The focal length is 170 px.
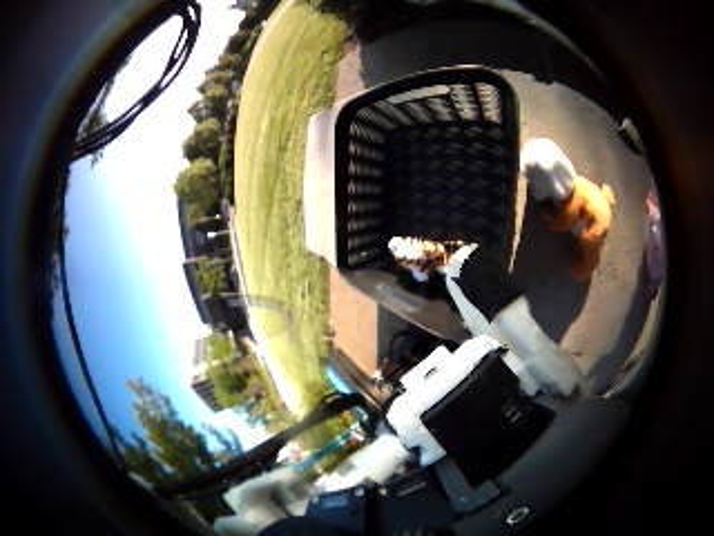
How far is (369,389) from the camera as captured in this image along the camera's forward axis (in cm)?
36.3

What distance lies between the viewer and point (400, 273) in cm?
38.5

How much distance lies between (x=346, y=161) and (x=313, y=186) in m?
0.368

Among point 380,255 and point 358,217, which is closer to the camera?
point 358,217

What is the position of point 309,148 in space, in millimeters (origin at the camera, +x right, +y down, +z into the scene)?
(-187, -465, 584)

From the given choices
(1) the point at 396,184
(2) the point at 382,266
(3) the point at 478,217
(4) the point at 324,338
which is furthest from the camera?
(4) the point at 324,338

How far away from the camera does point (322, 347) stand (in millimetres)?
2436

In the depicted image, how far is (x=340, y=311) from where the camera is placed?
70.26 inches

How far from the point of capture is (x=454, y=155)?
0.248 meters

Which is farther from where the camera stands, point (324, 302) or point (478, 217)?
point (324, 302)

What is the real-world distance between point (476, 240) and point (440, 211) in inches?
3.46

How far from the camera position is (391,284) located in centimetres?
34.7

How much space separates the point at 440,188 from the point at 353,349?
186.5cm

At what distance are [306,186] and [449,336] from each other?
0.702 metres

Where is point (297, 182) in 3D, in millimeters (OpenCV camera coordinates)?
(-688, -979, 1835)

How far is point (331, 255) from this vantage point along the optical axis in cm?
65.2

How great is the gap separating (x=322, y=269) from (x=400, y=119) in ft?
5.441

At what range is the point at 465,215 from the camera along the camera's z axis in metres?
0.269

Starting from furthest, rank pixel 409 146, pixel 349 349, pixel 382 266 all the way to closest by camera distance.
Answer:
pixel 349 349 > pixel 382 266 > pixel 409 146

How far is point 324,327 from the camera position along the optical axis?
2177 mm

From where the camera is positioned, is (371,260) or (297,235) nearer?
(371,260)

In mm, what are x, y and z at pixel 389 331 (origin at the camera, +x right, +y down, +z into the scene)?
(269, 538, 1283)

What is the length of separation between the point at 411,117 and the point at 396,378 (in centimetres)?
56.4
